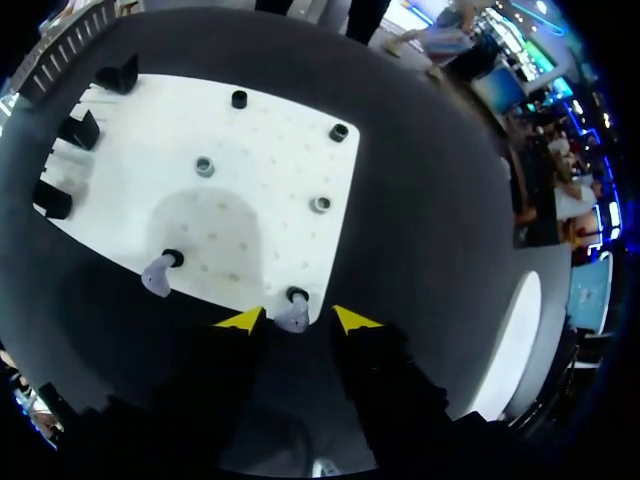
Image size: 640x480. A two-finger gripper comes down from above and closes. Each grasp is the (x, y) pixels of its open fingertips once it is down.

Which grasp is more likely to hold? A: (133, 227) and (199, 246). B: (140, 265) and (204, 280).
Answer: B

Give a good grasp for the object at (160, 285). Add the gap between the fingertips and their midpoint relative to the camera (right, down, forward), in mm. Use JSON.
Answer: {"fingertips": [[149, 232], [196, 310]], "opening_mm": 56, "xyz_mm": [-81, 22, 104]}

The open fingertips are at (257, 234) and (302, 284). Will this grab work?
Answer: No

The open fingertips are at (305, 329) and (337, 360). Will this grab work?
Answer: No

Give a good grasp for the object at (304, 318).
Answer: [[272, 285], [311, 324]]

